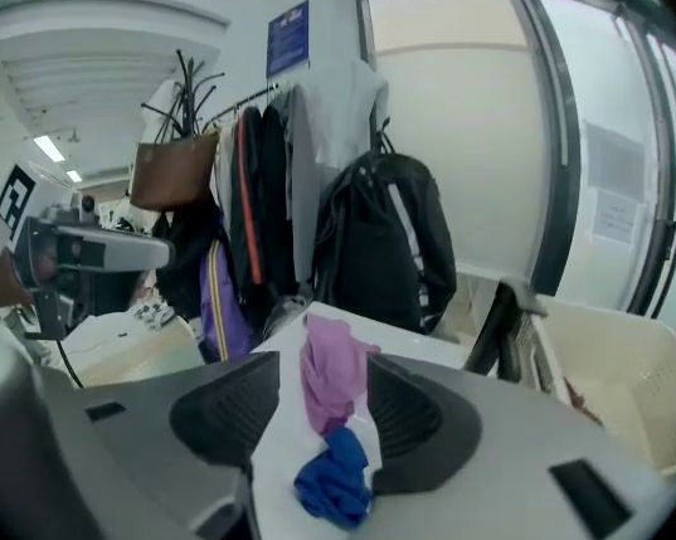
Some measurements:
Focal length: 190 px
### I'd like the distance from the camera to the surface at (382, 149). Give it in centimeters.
Approximately 54.0 cm.

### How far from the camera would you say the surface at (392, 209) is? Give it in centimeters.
Around 51.0 cm.

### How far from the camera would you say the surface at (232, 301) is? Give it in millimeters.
I'd say 700 mm.

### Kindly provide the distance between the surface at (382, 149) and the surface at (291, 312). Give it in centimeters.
Looks like 81.1 cm.

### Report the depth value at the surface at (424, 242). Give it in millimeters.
The camera is 485 mm from the surface at (424, 242).

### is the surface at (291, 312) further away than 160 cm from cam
no

